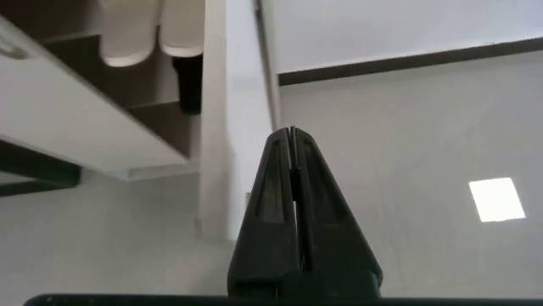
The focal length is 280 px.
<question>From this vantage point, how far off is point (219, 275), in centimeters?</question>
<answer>90.3</answer>
